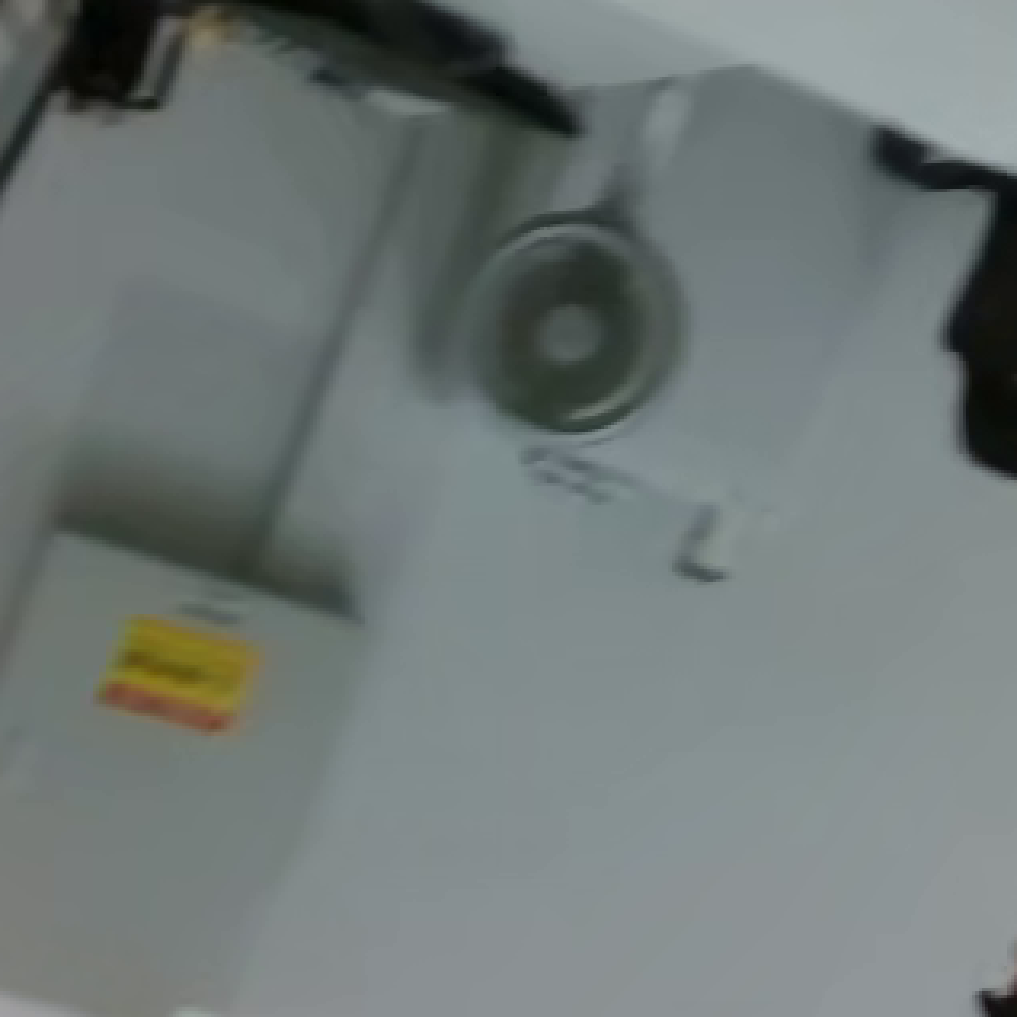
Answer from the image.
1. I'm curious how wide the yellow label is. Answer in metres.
0.17
